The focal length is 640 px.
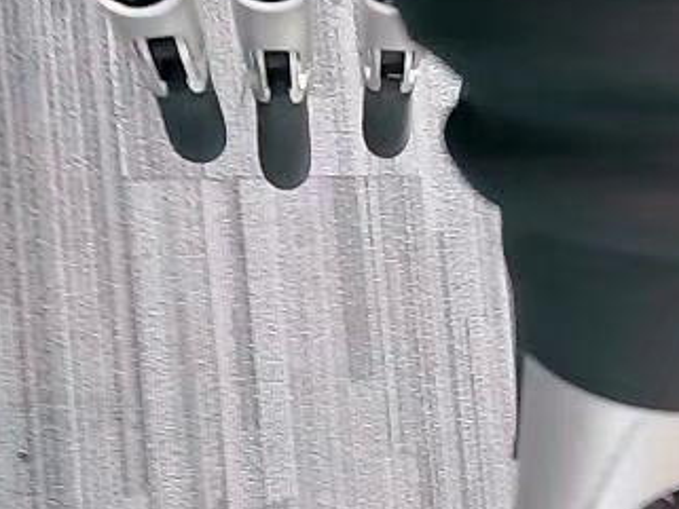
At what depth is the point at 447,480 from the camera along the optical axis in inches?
26.47

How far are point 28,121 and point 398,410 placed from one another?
42.1cm

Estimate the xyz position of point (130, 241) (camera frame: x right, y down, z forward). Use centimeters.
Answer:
(-17.4, -1.0, 55.0)

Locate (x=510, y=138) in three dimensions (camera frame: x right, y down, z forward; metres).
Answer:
(0.017, -0.011, 0.062)

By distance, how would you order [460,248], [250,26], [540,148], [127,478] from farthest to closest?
[460,248]
[127,478]
[250,26]
[540,148]

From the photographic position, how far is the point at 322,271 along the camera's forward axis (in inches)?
24.78

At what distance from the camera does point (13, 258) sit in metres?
0.511

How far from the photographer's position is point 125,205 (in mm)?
551

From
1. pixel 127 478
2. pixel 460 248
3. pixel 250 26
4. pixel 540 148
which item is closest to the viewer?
pixel 540 148

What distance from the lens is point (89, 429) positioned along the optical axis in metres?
0.523

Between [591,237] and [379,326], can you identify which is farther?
[379,326]

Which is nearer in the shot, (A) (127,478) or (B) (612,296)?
(B) (612,296)

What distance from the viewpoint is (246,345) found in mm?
588

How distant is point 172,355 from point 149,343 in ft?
0.073

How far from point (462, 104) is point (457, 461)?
668 millimetres

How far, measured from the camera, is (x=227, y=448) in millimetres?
571

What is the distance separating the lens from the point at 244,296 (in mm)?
591

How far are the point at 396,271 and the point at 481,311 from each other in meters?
0.120

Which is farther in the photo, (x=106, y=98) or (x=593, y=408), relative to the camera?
(x=106, y=98)

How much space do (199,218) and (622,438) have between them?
1.749 ft

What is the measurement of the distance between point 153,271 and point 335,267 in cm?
17.3

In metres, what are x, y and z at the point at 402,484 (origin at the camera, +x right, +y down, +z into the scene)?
(0.066, 0.239, 0.647)

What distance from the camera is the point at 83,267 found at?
1.749 feet
